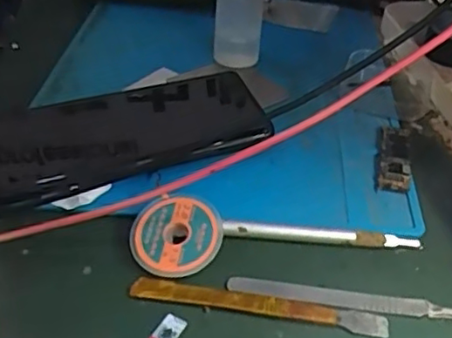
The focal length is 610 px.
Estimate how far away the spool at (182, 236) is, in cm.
30.5
